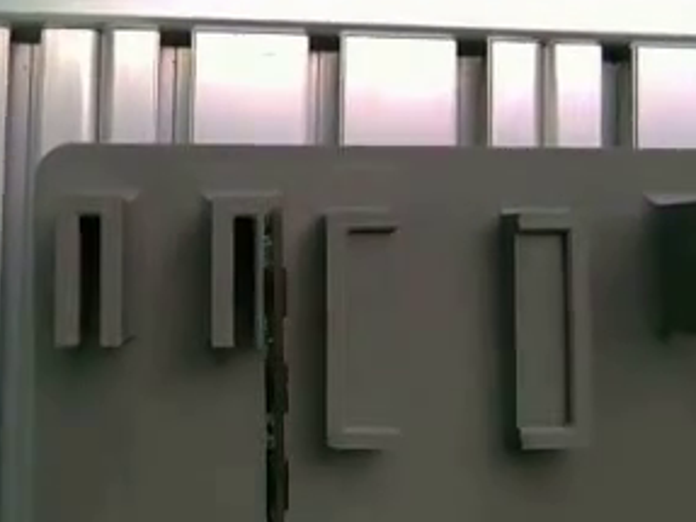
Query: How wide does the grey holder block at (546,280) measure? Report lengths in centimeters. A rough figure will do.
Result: 2cm.
